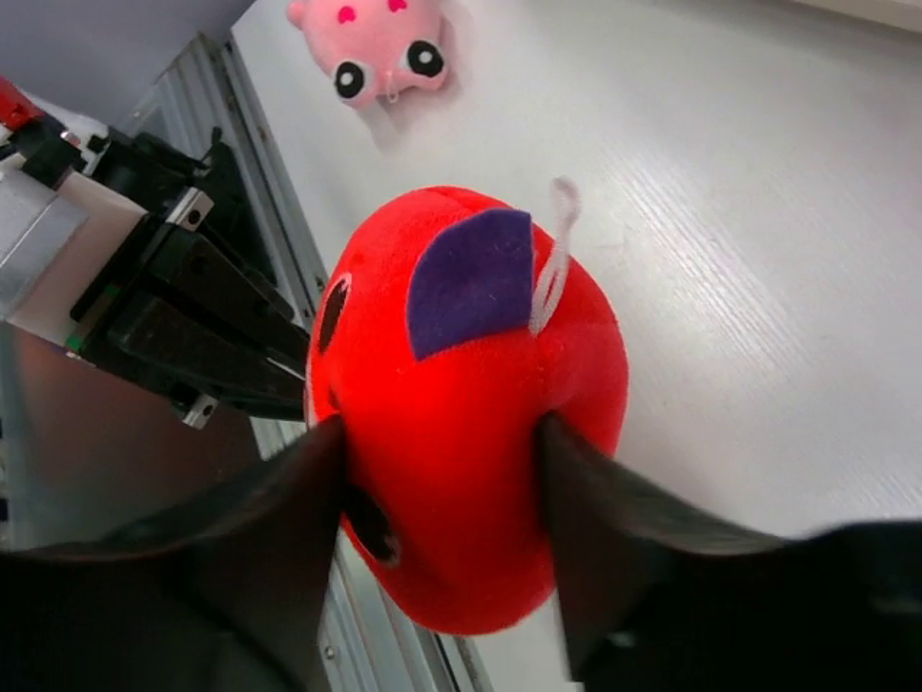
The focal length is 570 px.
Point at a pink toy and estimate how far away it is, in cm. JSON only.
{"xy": [376, 46], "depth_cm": 45.0}
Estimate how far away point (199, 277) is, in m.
0.223
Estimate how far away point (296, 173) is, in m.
0.562
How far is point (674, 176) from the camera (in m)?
0.376
